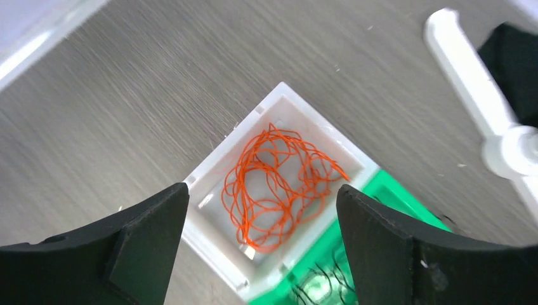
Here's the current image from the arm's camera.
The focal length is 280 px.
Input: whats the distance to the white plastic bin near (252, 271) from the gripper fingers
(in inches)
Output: 6.6
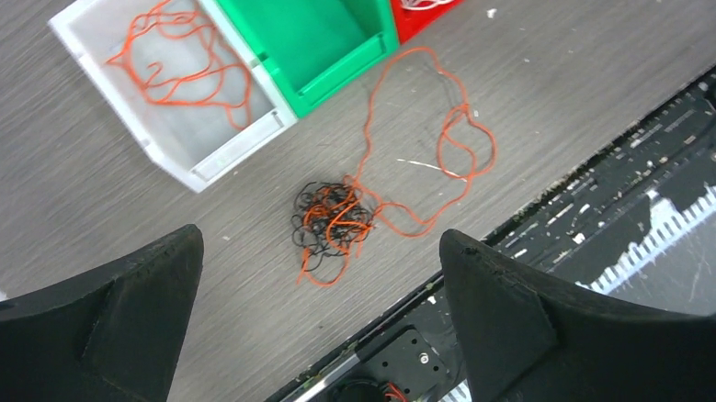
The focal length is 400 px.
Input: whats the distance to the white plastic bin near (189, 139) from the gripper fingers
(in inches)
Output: 11.7
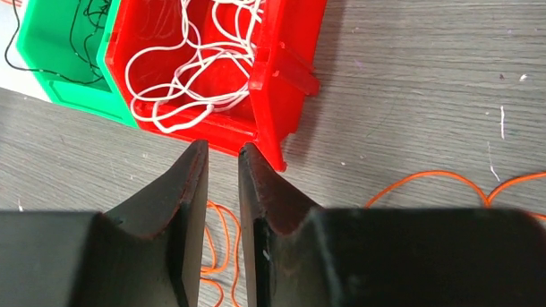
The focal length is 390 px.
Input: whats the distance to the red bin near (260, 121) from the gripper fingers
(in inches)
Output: 2.4
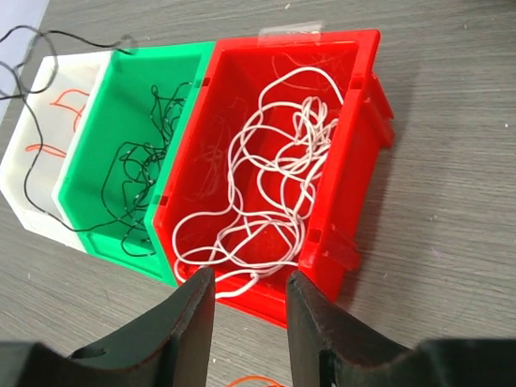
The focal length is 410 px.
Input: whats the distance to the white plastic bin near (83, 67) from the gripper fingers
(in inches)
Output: 13.6
